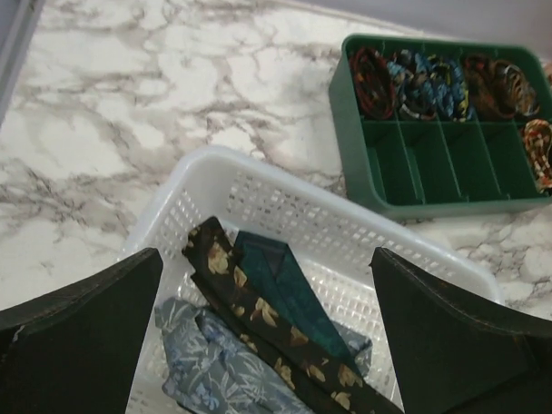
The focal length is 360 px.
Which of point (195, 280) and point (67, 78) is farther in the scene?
point (67, 78)

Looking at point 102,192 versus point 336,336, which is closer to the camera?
point 336,336

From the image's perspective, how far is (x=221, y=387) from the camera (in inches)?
11.72

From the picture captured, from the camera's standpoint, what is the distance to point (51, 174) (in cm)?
40.7

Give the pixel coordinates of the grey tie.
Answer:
(216, 379)

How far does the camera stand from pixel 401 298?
0.372 feet

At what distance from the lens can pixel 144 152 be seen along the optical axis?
1.433 ft

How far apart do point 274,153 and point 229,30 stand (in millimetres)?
208

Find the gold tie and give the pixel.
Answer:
(261, 311)

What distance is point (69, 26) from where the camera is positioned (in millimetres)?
475

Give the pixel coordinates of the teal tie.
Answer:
[280, 280]

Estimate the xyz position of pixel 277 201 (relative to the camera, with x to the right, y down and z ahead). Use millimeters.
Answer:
(2, -6, 365)

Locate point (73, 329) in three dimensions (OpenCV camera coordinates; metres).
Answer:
(-0.050, 0.030, 0.088)

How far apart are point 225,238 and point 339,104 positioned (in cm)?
23.7

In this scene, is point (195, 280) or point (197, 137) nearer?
point (195, 280)

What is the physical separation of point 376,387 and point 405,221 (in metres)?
0.210

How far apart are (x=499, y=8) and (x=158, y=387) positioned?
71.7 centimetres

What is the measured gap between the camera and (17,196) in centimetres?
39.4

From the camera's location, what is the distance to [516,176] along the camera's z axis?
476 mm

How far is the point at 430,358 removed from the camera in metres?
0.092
